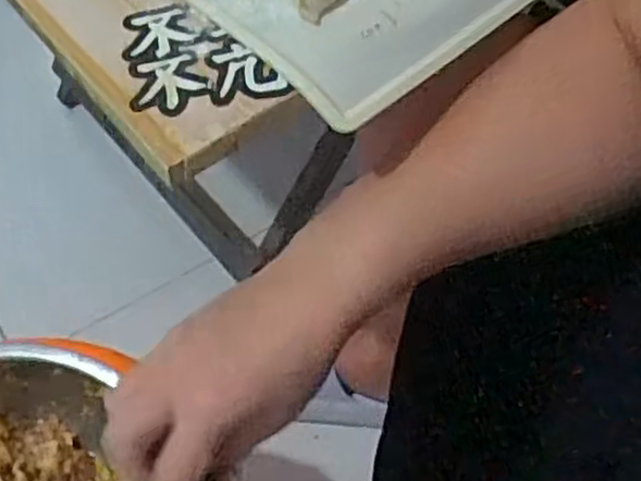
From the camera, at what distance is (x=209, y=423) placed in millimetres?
363

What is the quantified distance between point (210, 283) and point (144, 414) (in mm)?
538

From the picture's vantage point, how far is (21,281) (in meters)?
0.97

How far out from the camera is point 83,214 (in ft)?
3.18

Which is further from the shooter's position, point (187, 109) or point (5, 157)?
point (5, 157)

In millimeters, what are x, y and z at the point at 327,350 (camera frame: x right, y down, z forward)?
(2, 51, 383)

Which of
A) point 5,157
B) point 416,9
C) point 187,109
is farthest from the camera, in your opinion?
point 5,157

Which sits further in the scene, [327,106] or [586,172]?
[586,172]

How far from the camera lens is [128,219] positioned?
3.245ft

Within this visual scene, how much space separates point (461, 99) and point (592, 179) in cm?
7.1

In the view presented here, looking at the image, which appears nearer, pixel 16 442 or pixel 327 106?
pixel 327 106

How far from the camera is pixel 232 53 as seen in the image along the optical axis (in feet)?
1.23

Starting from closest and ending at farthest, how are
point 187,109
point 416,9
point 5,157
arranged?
point 187,109
point 416,9
point 5,157

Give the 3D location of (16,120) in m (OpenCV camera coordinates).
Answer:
(-0.351, -0.138, 0.888)

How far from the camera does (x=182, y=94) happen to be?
36.0 centimetres

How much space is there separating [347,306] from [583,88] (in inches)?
5.86

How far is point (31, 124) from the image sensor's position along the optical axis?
89.4 cm

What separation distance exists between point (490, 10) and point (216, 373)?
0.22m

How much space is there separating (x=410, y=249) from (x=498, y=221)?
0.05 metres

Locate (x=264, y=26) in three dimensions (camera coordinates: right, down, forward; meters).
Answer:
(-0.027, -0.104, 0.383)

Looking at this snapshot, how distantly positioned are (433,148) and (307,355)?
11.5 cm

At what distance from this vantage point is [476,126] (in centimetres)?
39.1

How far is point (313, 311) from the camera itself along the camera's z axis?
1.235ft
